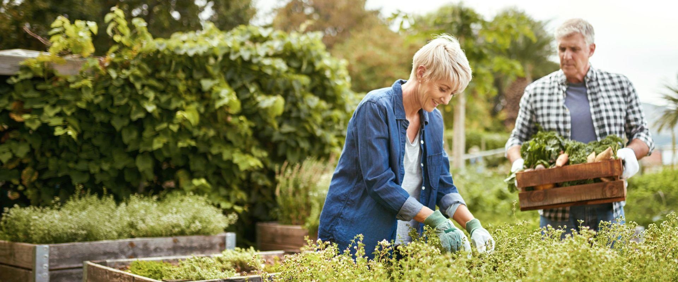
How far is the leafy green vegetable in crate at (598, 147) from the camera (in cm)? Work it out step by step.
Edge pixels: (565, 153), (624, 145)
Actual size ≈ 27.8 cm
Apparent size = sqrt((624 - 565)^2 + (153 - 145)^2) = 60 px
Focal length ≈ 530 px
Depth = focal length * actual size / apparent size = 530 * 27.8 / 60 = 245.6 cm
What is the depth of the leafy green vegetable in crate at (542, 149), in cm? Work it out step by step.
Edge pixels: (520, 149), (564, 149)
Actual size ≈ 21.2 cm
Apparent size = 564 - 520 = 44 px
Depth = focal length * actual size / apparent size = 530 * 21.2 / 44 = 255.4 cm
